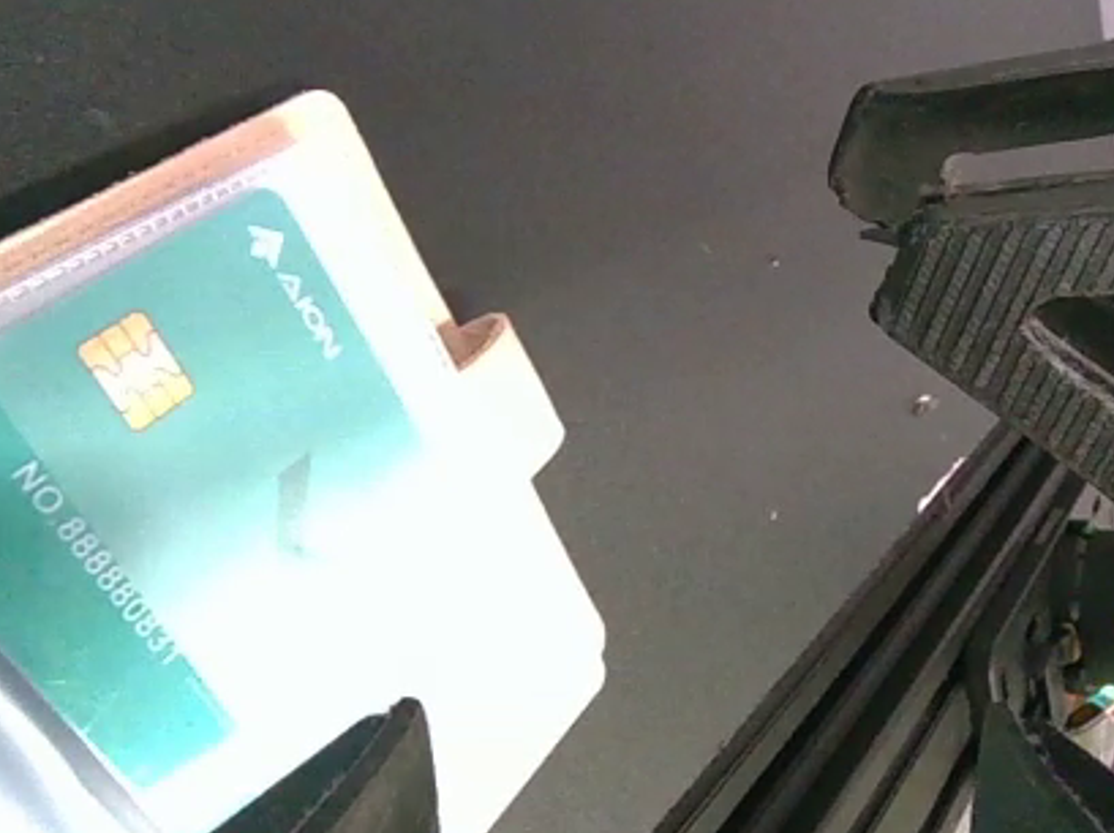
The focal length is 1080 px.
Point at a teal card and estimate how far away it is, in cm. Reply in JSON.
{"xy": [142, 450], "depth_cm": 11.9}
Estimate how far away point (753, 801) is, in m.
0.252
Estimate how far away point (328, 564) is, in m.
0.141
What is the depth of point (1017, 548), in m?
0.391
